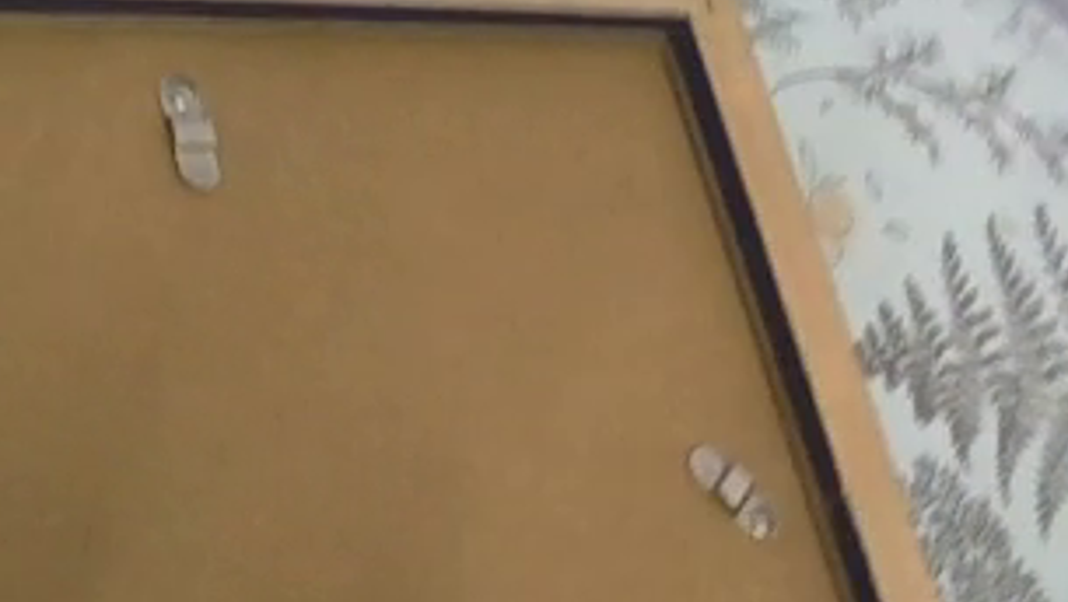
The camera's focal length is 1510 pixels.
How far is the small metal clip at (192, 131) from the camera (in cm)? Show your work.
Actual span ~ 2.1 cm
Endpoints: (179, 79), (206, 187)
Span in pixels = sqrt((206 - 179)**2 + (187 - 79)**2) = 111 px
Distance = focal length * actual span / span in pixels = 1510 * 2.1 / 111 = 28.6 cm
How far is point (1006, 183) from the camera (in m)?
0.383
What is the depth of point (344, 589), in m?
0.255
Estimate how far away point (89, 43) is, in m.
0.264
